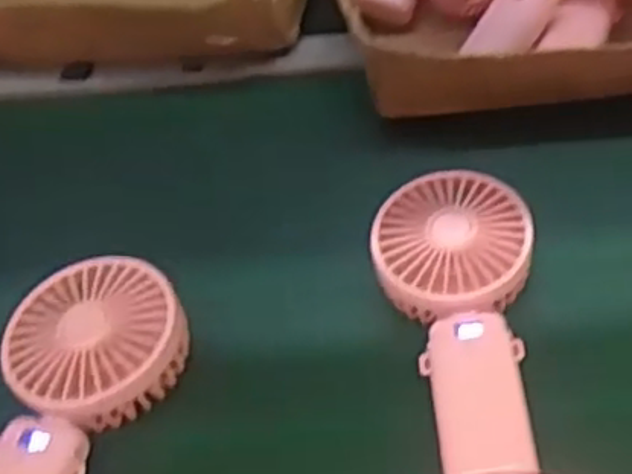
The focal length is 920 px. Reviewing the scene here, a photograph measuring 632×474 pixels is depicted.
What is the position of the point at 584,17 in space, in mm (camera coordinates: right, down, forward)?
(185, -151, 606)

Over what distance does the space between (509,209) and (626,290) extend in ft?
0.29

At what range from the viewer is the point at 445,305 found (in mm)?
485

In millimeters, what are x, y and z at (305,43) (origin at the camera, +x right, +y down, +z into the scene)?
(-5, -147, 702)

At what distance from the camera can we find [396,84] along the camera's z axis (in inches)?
23.21

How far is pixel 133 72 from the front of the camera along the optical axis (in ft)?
2.37

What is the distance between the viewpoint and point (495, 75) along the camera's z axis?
57.8 centimetres

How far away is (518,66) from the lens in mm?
576

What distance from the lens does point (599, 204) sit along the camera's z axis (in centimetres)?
54.6

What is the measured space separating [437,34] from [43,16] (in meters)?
0.28

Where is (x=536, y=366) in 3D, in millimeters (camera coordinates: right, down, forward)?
(127, 74, 514)

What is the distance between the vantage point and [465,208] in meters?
0.51

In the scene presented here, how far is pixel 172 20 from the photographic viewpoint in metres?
0.65

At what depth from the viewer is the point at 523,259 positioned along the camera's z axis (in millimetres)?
494

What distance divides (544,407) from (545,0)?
27.7 cm

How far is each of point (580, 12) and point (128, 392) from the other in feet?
1.23
